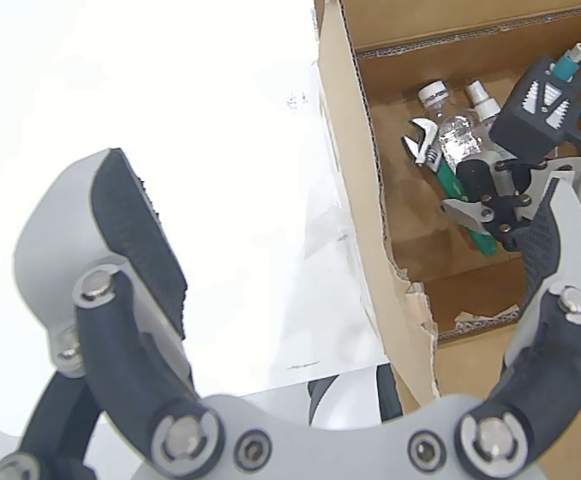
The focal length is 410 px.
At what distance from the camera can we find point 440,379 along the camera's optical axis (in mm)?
309

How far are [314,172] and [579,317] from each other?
0.402 meters

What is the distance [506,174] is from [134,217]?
32.6 cm

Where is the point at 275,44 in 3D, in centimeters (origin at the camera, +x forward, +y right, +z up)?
(45.9, -2.0, 22.9)

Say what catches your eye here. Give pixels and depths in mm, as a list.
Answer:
- white table [111,50]: 468 mm

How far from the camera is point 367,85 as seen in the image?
1.265ft

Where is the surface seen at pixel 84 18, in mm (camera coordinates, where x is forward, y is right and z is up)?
(466, -245, 257)

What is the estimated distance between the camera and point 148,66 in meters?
0.468

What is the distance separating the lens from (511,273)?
416 millimetres

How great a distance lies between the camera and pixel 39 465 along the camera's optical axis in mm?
78

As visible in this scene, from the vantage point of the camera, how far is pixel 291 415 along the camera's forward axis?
3.672ft

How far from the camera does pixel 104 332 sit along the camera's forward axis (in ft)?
0.265

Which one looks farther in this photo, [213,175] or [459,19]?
[213,175]

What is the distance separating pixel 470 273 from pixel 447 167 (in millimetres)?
126

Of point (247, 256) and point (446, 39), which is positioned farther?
point (247, 256)

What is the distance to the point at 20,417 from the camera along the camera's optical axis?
0.511m

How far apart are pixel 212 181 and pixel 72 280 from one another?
0.394 metres

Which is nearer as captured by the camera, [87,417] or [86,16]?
[87,417]
